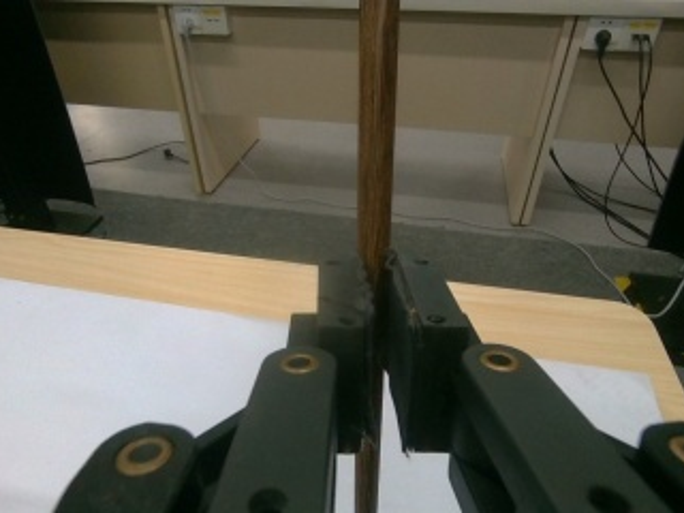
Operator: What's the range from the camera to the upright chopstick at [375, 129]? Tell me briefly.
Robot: About 0.08 metres from the camera.
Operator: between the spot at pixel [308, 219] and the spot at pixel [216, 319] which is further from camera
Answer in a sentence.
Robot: The spot at pixel [308, 219] is the farther one.
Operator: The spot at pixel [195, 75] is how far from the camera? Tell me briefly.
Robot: Approximately 1.57 metres.
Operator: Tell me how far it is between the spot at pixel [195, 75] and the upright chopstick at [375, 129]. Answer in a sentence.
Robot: That's roughly 1.68 metres.
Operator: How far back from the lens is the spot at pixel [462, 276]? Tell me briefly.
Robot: Roughly 1.45 metres from the viewpoint.
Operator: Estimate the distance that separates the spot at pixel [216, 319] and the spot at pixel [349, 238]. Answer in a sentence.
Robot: It's about 1.26 metres.
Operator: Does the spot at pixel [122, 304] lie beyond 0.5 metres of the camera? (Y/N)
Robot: N
